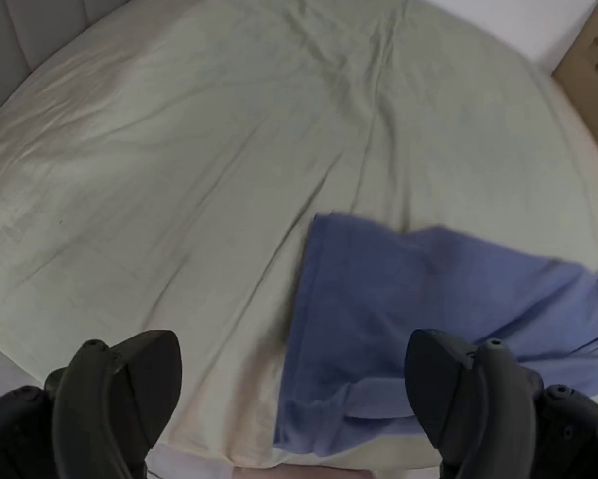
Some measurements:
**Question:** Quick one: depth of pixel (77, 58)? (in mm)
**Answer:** I'd estimate 269 millimeters.

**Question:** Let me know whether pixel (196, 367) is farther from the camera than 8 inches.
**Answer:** no

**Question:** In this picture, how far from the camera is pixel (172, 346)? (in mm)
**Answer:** Roughly 96 millimeters from the viewpoint.

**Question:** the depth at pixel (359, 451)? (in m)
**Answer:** About 0.151 meters.

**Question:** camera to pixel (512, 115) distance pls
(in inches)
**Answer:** Roughly 15.0 inches.

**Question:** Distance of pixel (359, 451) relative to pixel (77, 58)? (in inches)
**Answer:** Somewhere around 22.7 inches.

